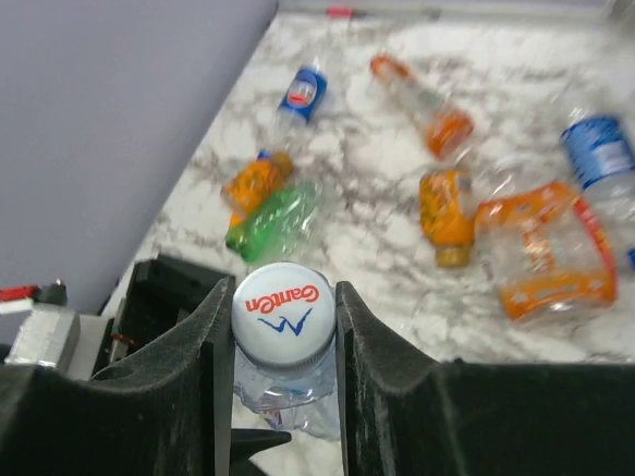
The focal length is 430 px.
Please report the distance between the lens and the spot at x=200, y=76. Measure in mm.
823

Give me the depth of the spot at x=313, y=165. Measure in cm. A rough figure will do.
68

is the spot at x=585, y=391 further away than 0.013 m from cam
Yes.

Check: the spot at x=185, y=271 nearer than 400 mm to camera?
No.

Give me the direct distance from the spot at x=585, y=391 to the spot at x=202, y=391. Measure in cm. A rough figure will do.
7

